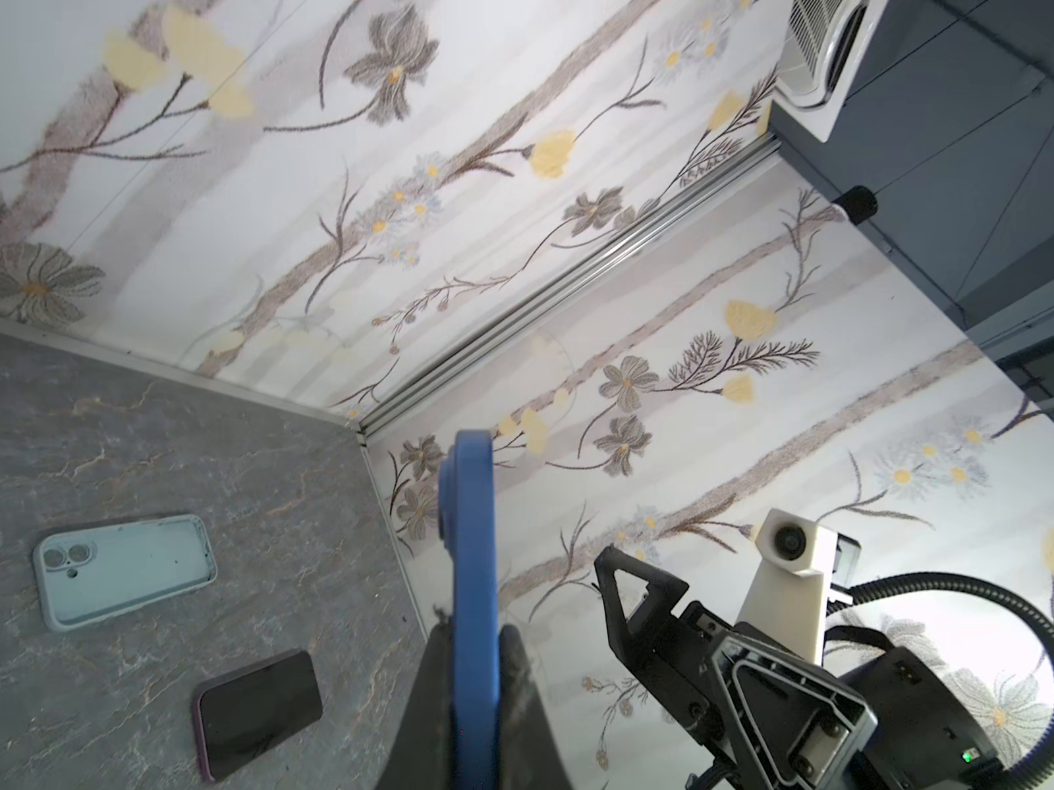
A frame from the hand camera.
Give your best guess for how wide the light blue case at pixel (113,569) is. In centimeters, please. 7.6 centimeters
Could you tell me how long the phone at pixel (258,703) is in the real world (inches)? 5.4 inches
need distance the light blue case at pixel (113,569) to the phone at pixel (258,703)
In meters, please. 0.188 meters
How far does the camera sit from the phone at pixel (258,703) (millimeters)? 450 millimeters
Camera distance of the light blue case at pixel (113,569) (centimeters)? 40.1 centimeters
